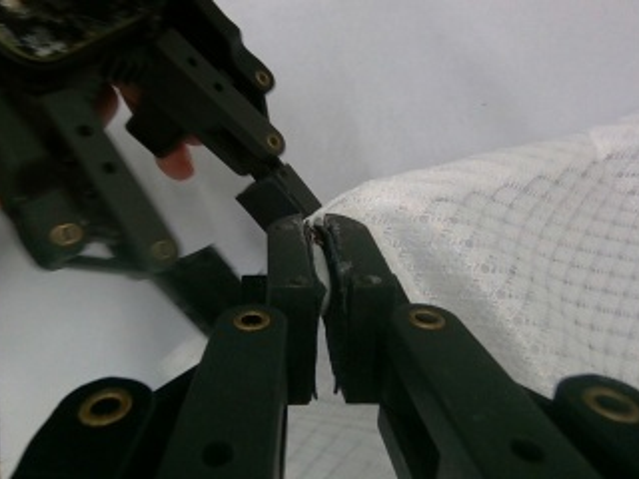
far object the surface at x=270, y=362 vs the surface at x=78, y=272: surface at x=78, y=272
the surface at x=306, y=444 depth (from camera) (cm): 15.1
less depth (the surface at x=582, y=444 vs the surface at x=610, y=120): surface at x=582, y=444
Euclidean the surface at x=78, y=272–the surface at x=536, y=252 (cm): 20.1
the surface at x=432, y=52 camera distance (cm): 21.9
